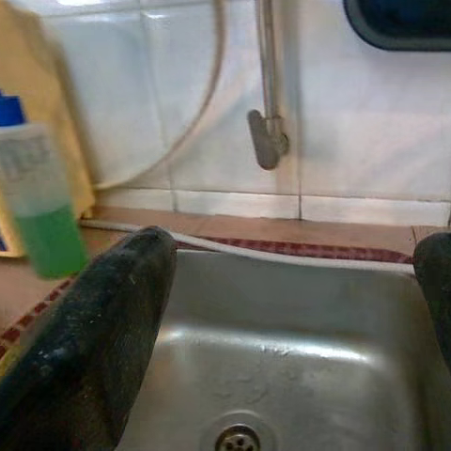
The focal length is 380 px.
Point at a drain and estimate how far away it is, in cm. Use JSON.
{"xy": [239, 438], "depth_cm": 42.5}
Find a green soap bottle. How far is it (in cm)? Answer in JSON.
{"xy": [29, 193], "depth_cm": 39.0}
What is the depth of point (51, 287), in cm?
42.5
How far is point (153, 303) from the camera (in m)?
0.08
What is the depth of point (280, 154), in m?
0.44
